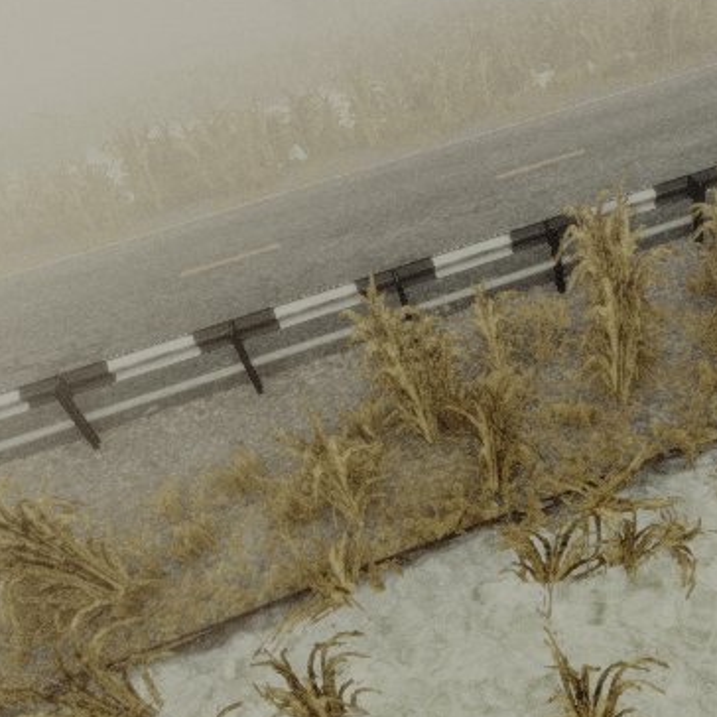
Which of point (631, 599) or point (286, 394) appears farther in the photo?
point (286, 394)

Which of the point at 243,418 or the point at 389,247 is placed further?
the point at 389,247

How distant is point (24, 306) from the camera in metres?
12.5

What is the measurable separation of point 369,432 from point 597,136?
8.78 m

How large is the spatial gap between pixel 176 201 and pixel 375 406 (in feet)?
40.3

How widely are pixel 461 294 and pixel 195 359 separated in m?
3.67

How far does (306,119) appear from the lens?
17.1m

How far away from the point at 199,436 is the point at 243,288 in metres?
3.32

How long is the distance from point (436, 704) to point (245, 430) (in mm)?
3761

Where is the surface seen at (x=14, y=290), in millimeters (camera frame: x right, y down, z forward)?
(-6472, -1273, 13567)

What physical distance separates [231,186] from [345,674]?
1378 cm

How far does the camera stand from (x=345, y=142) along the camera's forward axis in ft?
56.3

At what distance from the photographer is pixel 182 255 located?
12.5 metres

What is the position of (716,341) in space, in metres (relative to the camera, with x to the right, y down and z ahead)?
(3.66, -0.17, 5.94)

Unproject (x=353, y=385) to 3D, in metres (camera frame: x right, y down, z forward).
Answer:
(-0.01, 0.33, 7.64)

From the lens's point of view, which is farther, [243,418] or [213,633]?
[243,418]

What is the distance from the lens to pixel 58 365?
9.94m

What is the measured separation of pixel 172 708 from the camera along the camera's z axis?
5.43 m

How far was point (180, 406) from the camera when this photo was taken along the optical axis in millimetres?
8336

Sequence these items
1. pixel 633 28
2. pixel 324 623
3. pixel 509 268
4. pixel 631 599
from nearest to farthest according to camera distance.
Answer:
1. pixel 631 599
2. pixel 324 623
3. pixel 509 268
4. pixel 633 28

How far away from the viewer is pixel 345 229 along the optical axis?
11304 millimetres

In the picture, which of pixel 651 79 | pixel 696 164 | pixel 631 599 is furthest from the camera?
pixel 651 79
